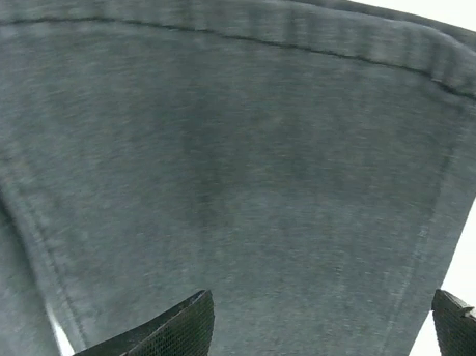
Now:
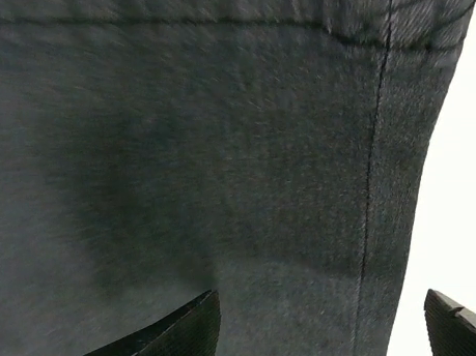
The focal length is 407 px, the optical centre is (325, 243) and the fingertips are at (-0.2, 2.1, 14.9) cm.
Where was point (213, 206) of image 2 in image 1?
[305, 195]
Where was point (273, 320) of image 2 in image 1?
[326, 300]
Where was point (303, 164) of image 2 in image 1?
[386, 174]
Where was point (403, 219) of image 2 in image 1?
[454, 233]
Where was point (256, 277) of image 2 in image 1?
[322, 261]
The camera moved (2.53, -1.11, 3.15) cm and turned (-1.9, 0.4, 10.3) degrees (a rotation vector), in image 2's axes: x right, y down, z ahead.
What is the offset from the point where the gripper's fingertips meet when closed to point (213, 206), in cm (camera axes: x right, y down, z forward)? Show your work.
Same point in image 1: (305, 195)
Lens distortion: small
Without the rotation = (305, 195) rotated by (1.9, -0.4, -10.3) degrees = (293, 186)
Parallax in x = 293 - 213 = 80 px
Pixels from centre = 293 - 325 = -32 px
Depth = (focal length * move right - pixels from centre * move ahead) / parallax = (407 * 2.53 - (-32) * 3.15) / 80 = (1029.71 - (-100.8)) / 80 = 1130.51 / 80 = 14.1 cm
Right of the camera = (x - centre x) * depth / focal length = (213 - 325) * 14.1 / 407 = -3.9 cm
Down from the camera = (y - centre y) * depth / focal length = (206 - 243) * 14.1 / 407 = -1.3 cm
Offset = (right, down, depth) - fingertips = (-3.9, -1.3, 14.1) - (-0.2, 2.1, 14.9) = (-3.7, -3.4, -0.8) cm
Between the fingers? no
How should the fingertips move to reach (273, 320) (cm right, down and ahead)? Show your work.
Same point in image 1: (326, 300)
Lens distortion: small
Without the rotation = (326, 300) rotated by (1.9, -0.4, -10.3) degrees = (332, 286)
Parallax in x = 332 - 273 = 59 px
Pixels from centre = 332 - 325 = 7 px
Depth = (focal length * move right - pixels from centre * move ahead) / parallax = (407 * 2.53 - 7 * 3.15) / 59 = (1029.71 - 22.05) / 59 = 1007.66 / 59 = 17.1 cm
Right of the camera = (x - centre x) * depth / focal length = (273 - 325) * 17.1 / 407 = -2.2 cm
Down from the camera = (y - centre y) * depth / focal length = (320 - 243) * 17.1 / 407 = 3.2 cm
Offset = (right, down, depth) - fingertips = (-2.2, 3.2, 17.1) - (-0.2, 2.1, 14.9) = (-2.0, 1.1, 2.2) cm
Between the fingers? no
